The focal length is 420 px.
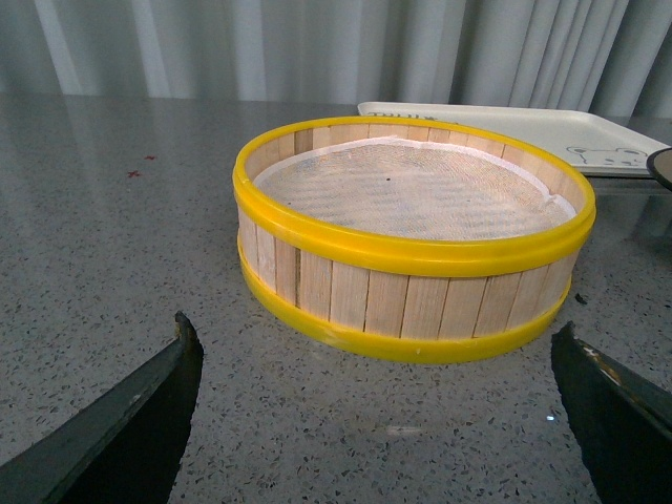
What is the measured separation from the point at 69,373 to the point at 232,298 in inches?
3.40

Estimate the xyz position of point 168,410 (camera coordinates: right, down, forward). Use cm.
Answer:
(-3.3, 3.0, 8.2)

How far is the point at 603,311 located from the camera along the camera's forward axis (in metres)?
0.249

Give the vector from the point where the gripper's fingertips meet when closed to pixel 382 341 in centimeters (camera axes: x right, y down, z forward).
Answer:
(1.4, 1.8, 9.8)

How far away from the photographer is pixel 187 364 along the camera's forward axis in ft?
0.290

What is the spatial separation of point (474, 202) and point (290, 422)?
8.27 inches

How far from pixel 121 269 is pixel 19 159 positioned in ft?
0.897

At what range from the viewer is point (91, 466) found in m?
0.061

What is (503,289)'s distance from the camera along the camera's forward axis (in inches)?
7.46

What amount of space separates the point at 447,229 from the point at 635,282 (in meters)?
0.134

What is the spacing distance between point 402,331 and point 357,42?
1.963 feet

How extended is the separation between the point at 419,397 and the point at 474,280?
0.189ft

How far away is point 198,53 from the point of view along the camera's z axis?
0.678 m

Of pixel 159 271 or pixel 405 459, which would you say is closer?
pixel 405 459

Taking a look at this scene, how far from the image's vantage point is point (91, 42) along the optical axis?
0.656m

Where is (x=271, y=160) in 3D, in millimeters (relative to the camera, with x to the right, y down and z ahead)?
(-46, -71, 305)

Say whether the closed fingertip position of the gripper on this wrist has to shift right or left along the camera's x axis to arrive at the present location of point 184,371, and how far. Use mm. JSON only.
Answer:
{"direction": "left", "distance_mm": 40}

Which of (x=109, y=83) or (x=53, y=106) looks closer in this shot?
(x=53, y=106)

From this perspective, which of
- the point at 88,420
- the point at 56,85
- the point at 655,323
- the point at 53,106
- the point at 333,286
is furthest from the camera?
the point at 56,85

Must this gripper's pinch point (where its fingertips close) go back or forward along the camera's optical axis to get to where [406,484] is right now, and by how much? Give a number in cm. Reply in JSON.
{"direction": "forward", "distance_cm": 5.1}

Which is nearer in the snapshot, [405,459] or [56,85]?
[405,459]

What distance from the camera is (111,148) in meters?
0.465

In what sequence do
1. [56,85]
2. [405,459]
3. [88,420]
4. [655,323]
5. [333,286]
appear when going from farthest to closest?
[56,85], [655,323], [333,286], [405,459], [88,420]

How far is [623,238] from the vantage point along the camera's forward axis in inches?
13.09

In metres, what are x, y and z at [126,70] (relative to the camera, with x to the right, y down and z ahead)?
(-0.347, -0.311, 0.690)

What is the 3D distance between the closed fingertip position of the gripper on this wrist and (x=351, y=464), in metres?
0.081

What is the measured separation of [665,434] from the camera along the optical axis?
0.228 ft
